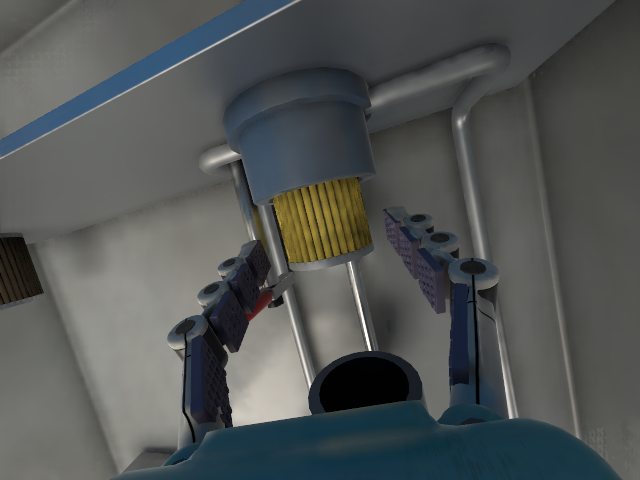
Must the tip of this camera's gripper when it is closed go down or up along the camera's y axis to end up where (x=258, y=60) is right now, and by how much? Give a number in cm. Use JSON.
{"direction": "up", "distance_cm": 9.2}

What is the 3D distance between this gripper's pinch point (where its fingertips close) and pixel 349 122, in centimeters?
8.0

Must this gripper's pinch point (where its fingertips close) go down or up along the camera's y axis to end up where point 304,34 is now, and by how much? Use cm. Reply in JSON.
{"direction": "up", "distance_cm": 9.7}

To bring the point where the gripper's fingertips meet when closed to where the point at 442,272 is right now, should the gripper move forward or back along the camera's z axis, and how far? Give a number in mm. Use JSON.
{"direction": "back", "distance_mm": 62}

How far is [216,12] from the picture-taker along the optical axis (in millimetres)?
309

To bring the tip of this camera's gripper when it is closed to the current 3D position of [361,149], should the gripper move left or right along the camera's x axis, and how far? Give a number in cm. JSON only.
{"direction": "right", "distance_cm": 2.4}

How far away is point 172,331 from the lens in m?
0.095

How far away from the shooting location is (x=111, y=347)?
46.5 cm

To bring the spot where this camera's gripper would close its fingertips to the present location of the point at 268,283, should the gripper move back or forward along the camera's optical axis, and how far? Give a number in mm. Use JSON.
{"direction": "forward", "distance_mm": 74}

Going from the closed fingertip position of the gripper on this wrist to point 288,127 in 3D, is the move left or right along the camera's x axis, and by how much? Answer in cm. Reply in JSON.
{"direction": "left", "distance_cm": 2.1}

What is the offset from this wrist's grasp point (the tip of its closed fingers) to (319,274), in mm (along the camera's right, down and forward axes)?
(-3, 42, 181)

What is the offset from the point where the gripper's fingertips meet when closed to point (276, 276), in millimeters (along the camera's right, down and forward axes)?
(-44, 30, 80)

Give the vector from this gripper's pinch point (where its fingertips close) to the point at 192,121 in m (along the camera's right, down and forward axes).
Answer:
(-0.087, -0.083, 0.008)

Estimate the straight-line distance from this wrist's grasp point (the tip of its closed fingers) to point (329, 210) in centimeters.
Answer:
2.7

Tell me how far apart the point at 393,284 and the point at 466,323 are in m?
0.250

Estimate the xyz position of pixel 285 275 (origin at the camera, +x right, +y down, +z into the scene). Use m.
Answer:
(-0.037, 0.038, 0.258)

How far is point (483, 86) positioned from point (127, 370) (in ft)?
2.229

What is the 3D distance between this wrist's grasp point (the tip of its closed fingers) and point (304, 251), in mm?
22

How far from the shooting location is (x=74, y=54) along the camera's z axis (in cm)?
37.6

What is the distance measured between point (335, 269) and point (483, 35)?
255 mm
